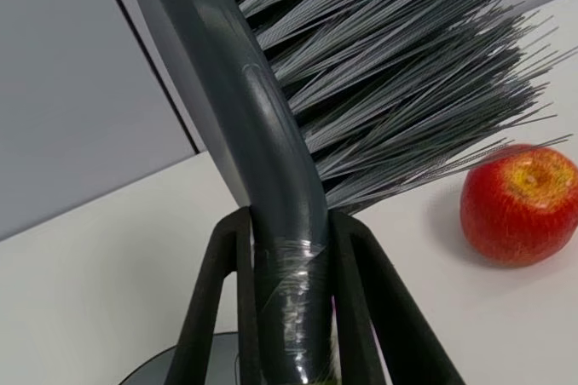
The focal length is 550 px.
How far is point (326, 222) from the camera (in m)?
0.120
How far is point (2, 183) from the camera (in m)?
0.525
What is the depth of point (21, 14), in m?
0.411
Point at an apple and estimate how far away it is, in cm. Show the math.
Location: (523, 196)
Edges: (513, 266), (531, 145)
Apparent span = √((531 − 513)² + (266 − 145)²) = 122 px
True span ≈ 8.3 cm
Distance = focal length × true span ÷ apparent span = 550 × 8.3 ÷ 122 = 37.4 cm
